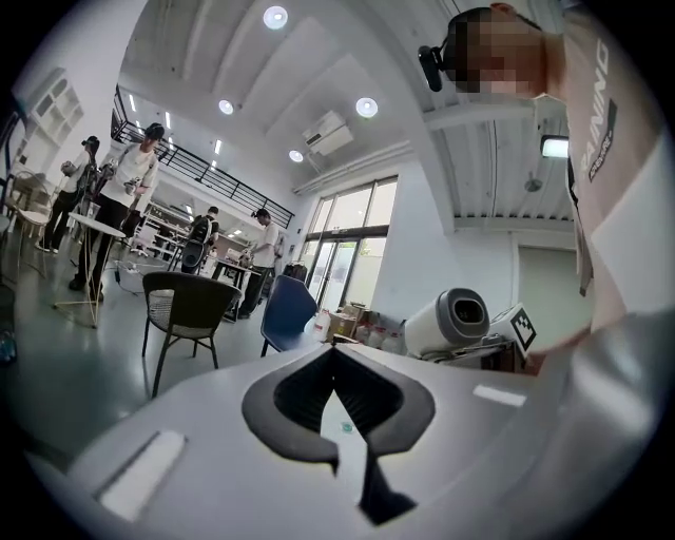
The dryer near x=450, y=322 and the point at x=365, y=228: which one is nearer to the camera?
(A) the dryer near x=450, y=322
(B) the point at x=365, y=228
A
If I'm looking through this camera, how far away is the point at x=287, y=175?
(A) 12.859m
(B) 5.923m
B
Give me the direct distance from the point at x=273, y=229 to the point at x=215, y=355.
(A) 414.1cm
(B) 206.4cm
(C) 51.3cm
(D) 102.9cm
B
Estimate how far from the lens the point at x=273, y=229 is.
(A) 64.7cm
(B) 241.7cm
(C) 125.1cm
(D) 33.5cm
B
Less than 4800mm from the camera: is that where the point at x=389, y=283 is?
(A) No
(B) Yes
B
